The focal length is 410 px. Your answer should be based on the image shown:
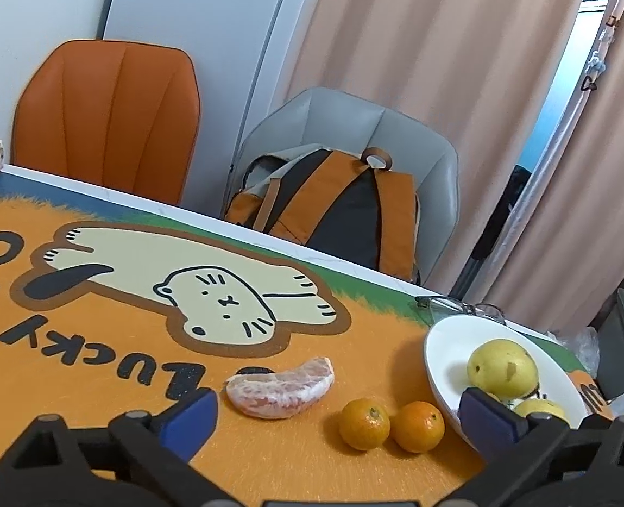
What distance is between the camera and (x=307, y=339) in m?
0.372

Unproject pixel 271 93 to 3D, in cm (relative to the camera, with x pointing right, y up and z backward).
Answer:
(-10.8, 41.8, -99.3)

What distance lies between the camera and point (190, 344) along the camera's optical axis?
12.72 inches

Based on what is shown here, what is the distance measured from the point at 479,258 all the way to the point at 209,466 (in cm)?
171.4

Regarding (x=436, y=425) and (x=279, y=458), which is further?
(x=436, y=425)

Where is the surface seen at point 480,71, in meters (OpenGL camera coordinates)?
(0.605, 0.690, -1.296)

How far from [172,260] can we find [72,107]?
27.79 inches

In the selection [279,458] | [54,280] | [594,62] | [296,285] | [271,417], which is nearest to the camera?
[279,458]

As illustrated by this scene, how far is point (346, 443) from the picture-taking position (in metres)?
0.282

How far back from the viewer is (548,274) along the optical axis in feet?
5.349

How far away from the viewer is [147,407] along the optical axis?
25.6 centimetres

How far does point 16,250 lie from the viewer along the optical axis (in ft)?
1.126

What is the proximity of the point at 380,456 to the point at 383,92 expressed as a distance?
4.439 ft

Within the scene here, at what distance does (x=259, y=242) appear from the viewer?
49.9 cm

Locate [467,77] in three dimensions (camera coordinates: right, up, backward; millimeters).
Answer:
(558, 665, -1316)

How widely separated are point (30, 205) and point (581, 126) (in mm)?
1715

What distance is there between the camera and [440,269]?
5.536 feet

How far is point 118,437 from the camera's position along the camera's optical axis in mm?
80

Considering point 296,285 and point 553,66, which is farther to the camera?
point 553,66

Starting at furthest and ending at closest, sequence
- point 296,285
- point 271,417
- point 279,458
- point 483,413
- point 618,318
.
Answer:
point 618,318 > point 296,285 > point 271,417 > point 279,458 > point 483,413

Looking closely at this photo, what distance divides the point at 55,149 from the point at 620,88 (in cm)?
192.9

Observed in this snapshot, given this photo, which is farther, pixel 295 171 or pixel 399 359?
pixel 295 171

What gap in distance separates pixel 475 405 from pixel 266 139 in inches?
30.27
